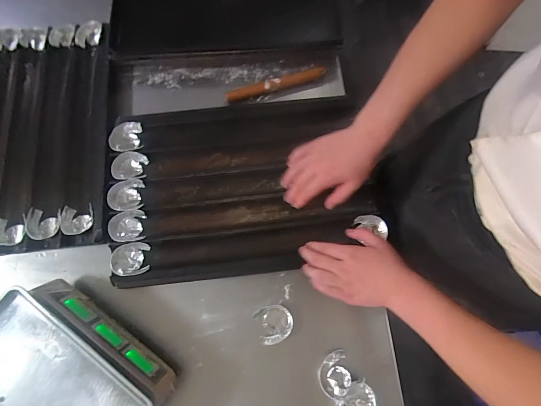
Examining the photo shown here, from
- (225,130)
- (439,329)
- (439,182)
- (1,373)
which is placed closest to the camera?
(439,329)

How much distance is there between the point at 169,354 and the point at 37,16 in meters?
0.97

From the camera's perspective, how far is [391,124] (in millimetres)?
464

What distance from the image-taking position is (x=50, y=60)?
766 mm

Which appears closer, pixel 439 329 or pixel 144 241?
pixel 439 329

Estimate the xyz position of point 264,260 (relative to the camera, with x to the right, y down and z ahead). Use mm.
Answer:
(-14, 123, 641)

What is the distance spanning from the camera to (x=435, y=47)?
1.331 ft

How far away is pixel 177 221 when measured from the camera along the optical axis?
679 millimetres

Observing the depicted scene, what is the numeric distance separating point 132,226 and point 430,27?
0.66m

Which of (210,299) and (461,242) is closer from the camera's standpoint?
(461,242)

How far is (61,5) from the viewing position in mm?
836

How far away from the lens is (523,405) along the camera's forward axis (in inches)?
11.54

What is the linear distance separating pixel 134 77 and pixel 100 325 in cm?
61.0

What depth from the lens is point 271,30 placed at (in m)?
1.95

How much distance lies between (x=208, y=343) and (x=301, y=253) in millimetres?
291

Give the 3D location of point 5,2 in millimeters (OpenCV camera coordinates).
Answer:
(-698, -527, 783)

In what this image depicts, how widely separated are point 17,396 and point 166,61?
76.9 cm

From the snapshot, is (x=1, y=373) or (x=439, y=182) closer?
(x=439, y=182)

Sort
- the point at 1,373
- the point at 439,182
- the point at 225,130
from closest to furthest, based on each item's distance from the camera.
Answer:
the point at 439,182, the point at 1,373, the point at 225,130

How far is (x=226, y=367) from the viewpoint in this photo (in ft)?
2.02

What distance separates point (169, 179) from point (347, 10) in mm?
2120

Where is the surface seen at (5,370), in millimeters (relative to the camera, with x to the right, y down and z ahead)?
(-447, 282, 502)

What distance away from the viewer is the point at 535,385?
0.982 feet
